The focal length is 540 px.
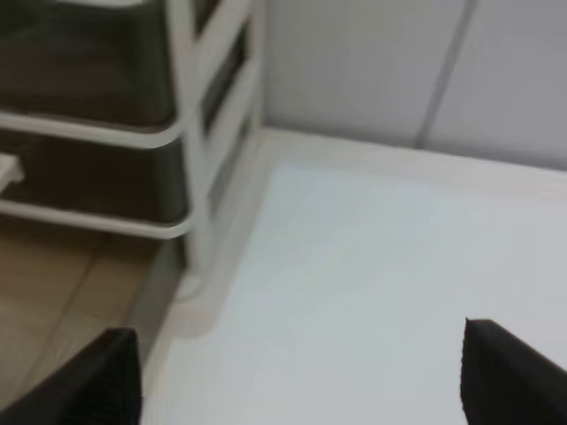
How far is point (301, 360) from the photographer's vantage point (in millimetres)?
414

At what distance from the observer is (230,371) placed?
40.6 cm

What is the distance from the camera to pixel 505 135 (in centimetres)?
53.7

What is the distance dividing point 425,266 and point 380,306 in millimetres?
59

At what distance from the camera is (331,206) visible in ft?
1.64

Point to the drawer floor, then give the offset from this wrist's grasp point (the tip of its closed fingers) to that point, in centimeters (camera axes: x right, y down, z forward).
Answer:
(53, 302), offset (-17.1, 3.5, 27.6)

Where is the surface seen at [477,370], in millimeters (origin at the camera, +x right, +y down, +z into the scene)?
(34, 28, 97)

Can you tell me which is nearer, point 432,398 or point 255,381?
point 432,398

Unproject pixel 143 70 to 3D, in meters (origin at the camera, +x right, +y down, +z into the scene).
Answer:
(-0.071, -0.072, 0.273)

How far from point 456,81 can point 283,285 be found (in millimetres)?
249

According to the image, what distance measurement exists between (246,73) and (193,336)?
0.23m

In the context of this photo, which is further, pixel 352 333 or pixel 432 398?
pixel 352 333

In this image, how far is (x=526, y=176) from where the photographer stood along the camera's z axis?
0.53 m

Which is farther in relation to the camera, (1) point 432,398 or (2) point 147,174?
(2) point 147,174

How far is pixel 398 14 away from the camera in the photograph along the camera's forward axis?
469 millimetres

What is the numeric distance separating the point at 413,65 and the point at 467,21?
0.06 m

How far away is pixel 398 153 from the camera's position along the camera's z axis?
542 millimetres

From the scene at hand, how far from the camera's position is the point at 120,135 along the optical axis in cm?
30.0
